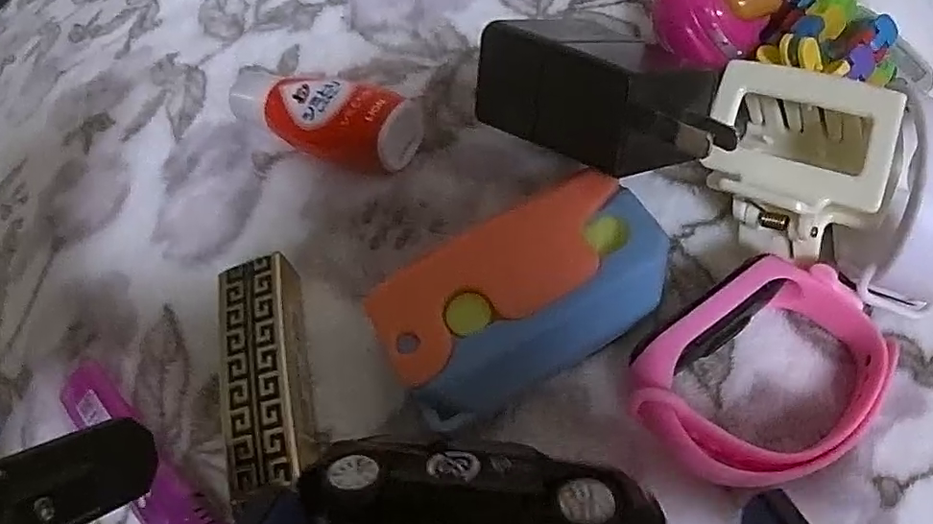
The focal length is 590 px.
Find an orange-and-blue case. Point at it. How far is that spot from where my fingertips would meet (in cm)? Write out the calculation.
Where the fingertips would meet: pixel (521, 487), depth ≈ 12.9 cm
Orange-and-blue case: pixel (517, 292), depth ≈ 13.0 cm
Forward = object depth − fingertip depth = 13.0 − 12.9 = 0.1 cm
Right of the fingertips ≈ -0.1 cm
Down from the fingertips ≈ -4.4 cm
Total distance = √(forward² + right² + down²) = √(0.1² + (-0.1)² + (-4.4)²) = 4.4 cm
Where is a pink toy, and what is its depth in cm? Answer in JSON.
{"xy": [700, 4], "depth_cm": 14.7}
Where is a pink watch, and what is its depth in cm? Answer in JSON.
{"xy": [767, 389], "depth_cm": 13.4}
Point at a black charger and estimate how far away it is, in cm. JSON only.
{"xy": [585, 100], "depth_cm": 13.0}
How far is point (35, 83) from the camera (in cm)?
24.5
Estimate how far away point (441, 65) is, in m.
0.189
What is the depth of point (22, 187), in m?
0.204
